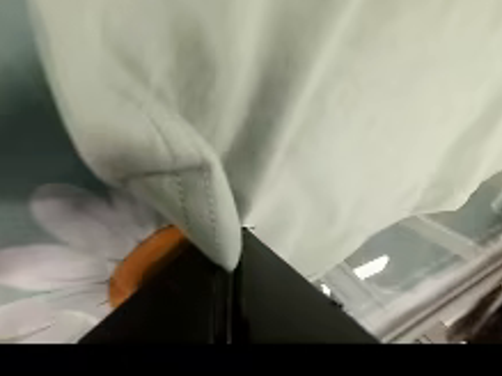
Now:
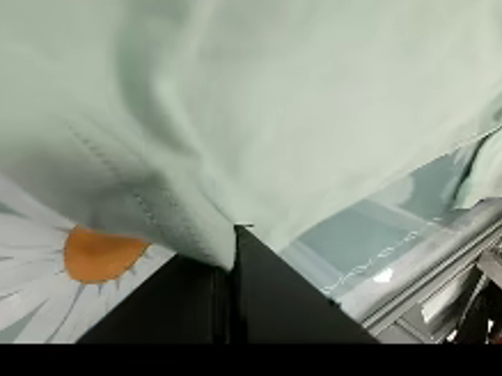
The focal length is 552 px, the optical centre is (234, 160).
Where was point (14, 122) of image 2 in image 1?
[140, 134]
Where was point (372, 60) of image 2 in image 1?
out of view
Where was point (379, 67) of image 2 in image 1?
out of view
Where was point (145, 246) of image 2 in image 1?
hidden
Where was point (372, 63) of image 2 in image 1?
out of view
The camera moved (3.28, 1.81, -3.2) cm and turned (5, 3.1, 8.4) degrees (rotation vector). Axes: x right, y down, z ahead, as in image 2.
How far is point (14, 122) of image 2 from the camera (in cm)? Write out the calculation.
In image 1: (140, 134)
Lens distortion: small
Without the rotation = (140, 134) rotated by (-5, -3.1, -8.4) degrees = (110, 198)
Disparity in x = 110 - 14 = 96 px
Pixels from centre = 110 - 234 = -124 px
Depth = (focal length * move right - pixels from centre * move ahead) / disparity = (552 * 3.28 - (-124) * (-3.2)) / 96 = (1810.56 - 396.8) / 96 = 1413.76 / 96 = 14.7 cm
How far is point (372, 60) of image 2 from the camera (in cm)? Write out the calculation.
In image 1: out of view, so can't triangulate
Estimated depth ~ 25.0 cm
